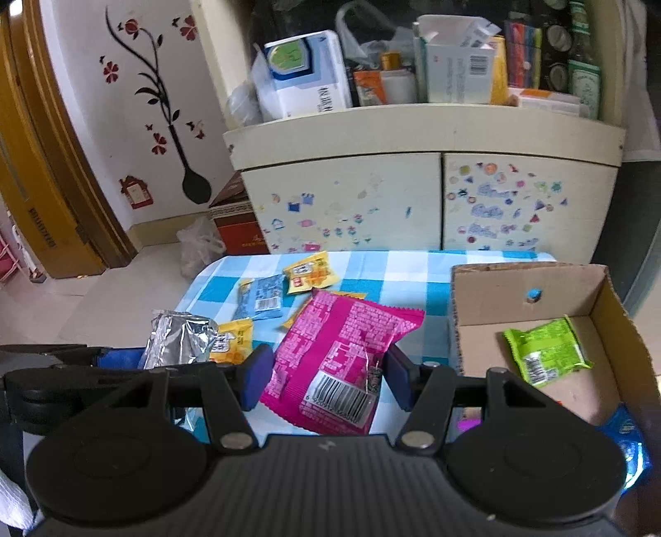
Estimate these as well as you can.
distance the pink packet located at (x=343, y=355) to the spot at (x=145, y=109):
44.3 in
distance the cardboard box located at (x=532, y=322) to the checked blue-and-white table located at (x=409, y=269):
7.0 in
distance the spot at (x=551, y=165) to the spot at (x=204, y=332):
16.3 in
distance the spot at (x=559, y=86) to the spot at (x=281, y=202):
17.6 in
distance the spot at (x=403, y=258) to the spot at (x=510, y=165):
7.7 in
